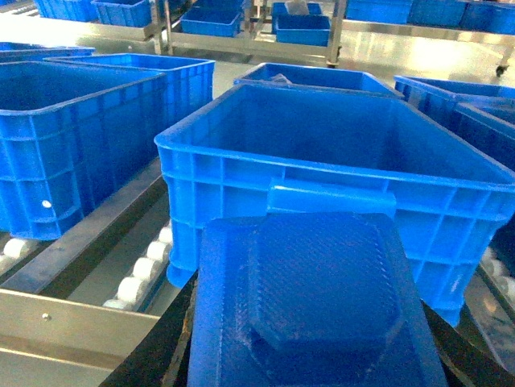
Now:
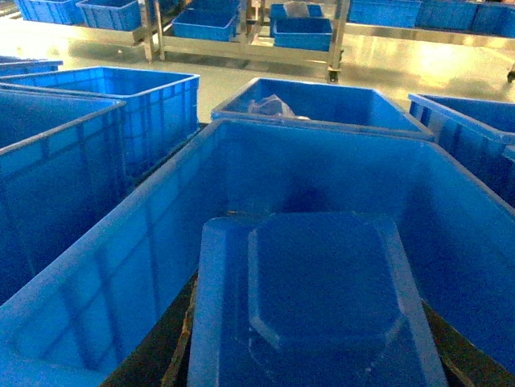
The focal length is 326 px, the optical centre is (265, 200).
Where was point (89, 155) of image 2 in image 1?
[144, 108]
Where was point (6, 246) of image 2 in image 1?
[102, 158]
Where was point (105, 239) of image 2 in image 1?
[192, 123]
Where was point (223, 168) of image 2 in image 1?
[243, 121]
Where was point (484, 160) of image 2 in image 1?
[444, 117]
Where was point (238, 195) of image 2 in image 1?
[253, 145]
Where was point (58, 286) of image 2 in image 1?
[178, 133]
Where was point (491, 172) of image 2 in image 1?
[448, 125]
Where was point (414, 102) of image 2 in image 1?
[397, 82]
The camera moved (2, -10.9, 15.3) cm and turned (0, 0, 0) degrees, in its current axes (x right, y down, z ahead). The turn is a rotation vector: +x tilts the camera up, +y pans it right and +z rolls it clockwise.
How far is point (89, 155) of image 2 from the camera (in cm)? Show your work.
Match in image 1: (144, 108)
Lens distortion: small
With the camera's turn undone = (144, 108) rotated by (0, 0, 0) degrees = (144, 108)
Shift in x = 144 - 89 = 55 px
Pixels from centre = 144 - 265 = -121 px
Depth = (focal length · move right - pixels from centre · move ahead) / shift = (326 · 2 - (-121) · 15.3) / 55 = (652 - (-1851.3)) / 55 = 2503.3 / 55 = 45.5 cm
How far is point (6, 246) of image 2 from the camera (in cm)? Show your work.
Match in image 1: (102, 158)
Lens distortion: small
With the camera's turn undone = (102, 158) rotated by (0, 0, 0) degrees = (102, 158)
Shift in x = 102 - 6 = 96 px
Pixels from centre = 102 - 265 = -163 px
Depth = (focal length · move right - pixels from centre · move ahead) / shift = (326 · 2 - (-163) · 15.3) / 96 = (652 - (-2493.9)) / 96 = 3145.9 / 96 = 32.8 cm
